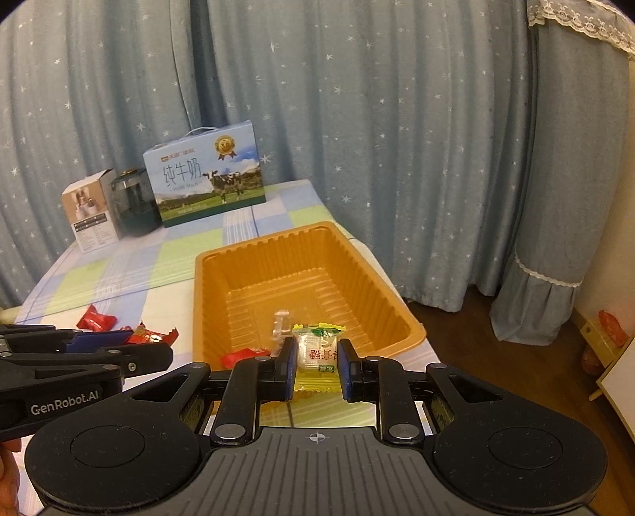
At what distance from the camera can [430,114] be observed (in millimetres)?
890

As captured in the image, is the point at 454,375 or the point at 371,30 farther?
the point at 371,30

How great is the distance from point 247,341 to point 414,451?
332 mm

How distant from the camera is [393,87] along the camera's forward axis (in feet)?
2.733

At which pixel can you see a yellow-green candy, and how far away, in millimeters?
(317, 351), 140 millimeters

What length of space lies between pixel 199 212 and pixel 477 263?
1.275m

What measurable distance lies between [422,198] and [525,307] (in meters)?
0.649

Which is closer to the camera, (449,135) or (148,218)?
(148,218)

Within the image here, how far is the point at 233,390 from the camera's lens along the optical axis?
0.073 metres

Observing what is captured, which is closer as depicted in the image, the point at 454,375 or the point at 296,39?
the point at 454,375

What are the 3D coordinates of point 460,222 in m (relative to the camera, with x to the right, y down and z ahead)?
(0.577, -0.208, 1.087)

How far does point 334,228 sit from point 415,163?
2.511 ft

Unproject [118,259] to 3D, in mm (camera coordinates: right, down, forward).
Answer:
(-463, -35, 581)

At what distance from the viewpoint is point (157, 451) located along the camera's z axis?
4.5 centimetres

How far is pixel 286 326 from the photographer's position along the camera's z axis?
0.358 m

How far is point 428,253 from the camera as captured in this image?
48.67 inches

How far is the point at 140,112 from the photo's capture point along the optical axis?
28.23 inches

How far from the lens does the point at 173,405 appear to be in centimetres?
6.3
